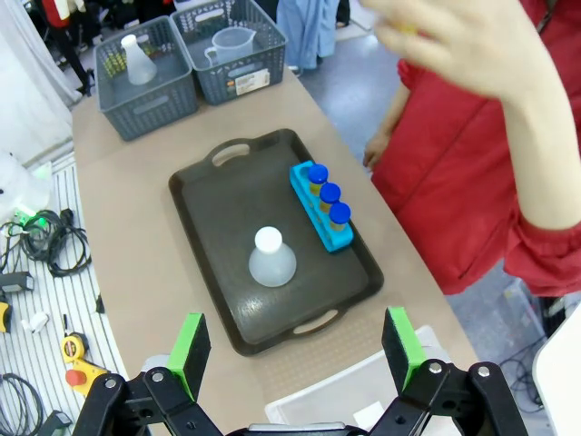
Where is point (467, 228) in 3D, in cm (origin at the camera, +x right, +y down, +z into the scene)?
(30.0, 0.8, 50.8)

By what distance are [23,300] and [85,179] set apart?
408 millimetres

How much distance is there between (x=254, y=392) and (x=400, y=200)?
0.454m

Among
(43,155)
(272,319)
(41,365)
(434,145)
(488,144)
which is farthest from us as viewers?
(43,155)

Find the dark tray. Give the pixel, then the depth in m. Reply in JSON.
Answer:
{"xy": [227, 219], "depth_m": 0.628}

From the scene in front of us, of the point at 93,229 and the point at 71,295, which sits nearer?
the point at 93,229

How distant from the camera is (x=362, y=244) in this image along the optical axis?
58.0 centimetres

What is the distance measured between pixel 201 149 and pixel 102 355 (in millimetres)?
539

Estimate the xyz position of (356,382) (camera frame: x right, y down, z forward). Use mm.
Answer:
(112, 274, 517)

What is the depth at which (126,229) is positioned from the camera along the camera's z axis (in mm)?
624

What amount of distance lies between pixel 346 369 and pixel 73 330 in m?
0.650

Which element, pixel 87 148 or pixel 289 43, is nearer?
pixel 87 148

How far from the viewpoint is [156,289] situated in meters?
0.577

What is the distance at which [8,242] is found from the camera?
0.677 m

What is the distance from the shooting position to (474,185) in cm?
46.9

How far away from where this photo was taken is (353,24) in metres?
2.318

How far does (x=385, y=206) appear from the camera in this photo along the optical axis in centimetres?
64.0

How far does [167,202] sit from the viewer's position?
0.649m
